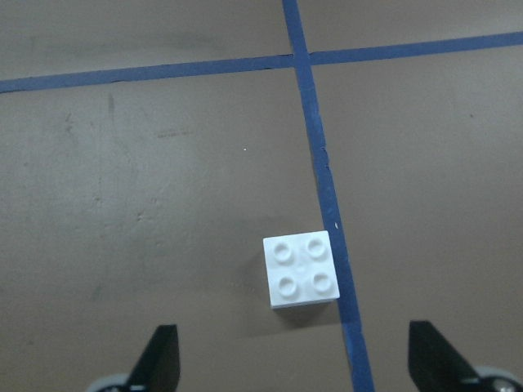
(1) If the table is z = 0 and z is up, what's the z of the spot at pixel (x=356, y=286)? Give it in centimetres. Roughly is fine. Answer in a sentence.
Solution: Relative to the table, the height of the spot at pixel (x=356, y=286) is 0cm.
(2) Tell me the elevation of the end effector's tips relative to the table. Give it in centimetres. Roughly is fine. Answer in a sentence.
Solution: The fingertips are 3cm off the table.
